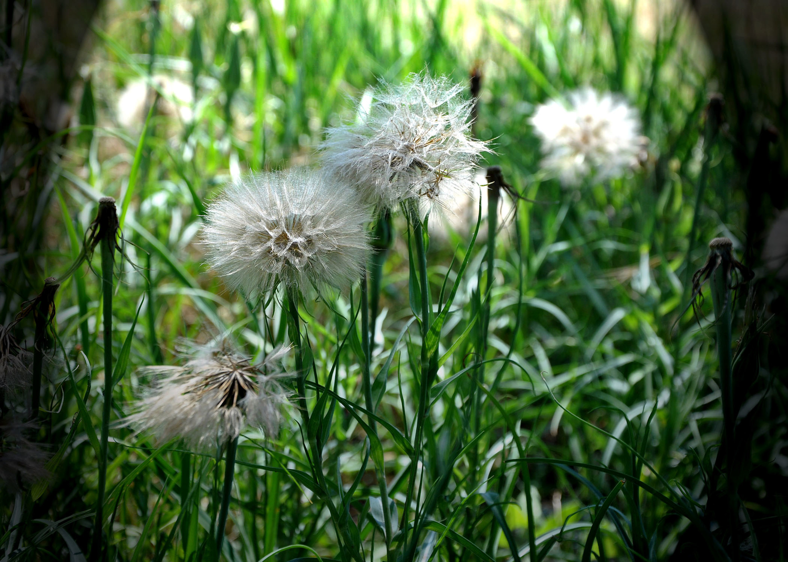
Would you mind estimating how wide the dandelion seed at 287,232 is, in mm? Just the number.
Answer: 84
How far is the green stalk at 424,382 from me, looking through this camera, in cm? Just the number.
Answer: 43.2
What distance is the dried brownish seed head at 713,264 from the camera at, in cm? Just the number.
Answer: 41.5
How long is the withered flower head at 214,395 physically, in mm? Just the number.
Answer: 80
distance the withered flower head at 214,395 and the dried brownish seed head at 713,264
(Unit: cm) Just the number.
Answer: 25.6
